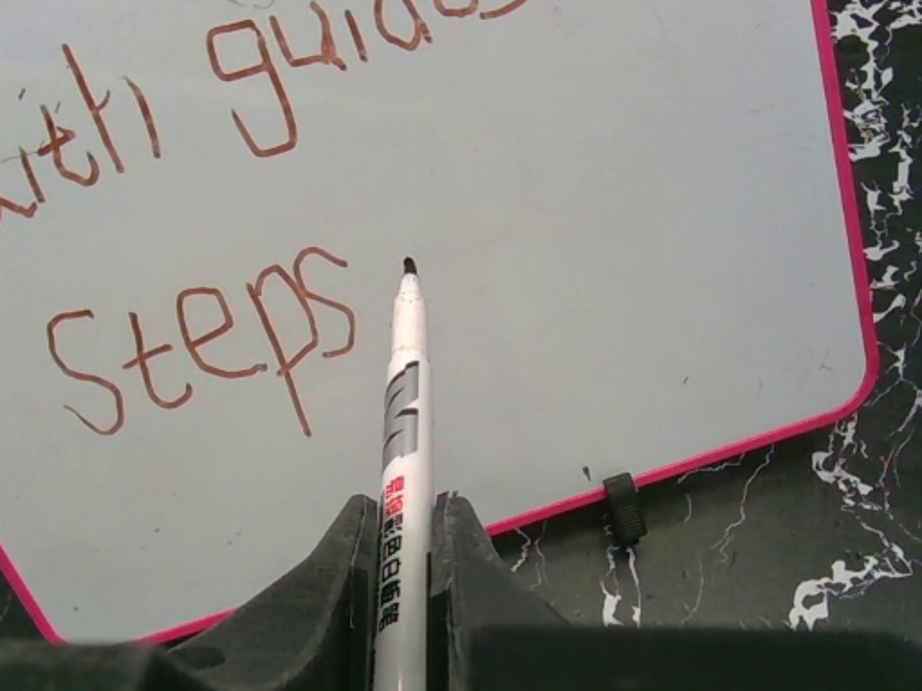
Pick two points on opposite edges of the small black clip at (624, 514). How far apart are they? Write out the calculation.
Actual size ≈ 3.5 cm
Endpoints: (615, 475), (632, 547)
Size in pixels = √((632 − 615)² + (547 − 475)²) = 74 px
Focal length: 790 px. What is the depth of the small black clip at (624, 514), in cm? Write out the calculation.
Distance = focal length × actual size / size in pixels = 790 × 3.5 / 74 = 37.4 cm
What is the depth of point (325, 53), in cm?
29.9
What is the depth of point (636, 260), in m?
0.333
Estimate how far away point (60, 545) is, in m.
0.363
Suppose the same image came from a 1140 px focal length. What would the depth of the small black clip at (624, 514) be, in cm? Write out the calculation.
Distance = focal length × actual size / size in pixels = 1140 × 3.5 / 74 = 53.9 cm
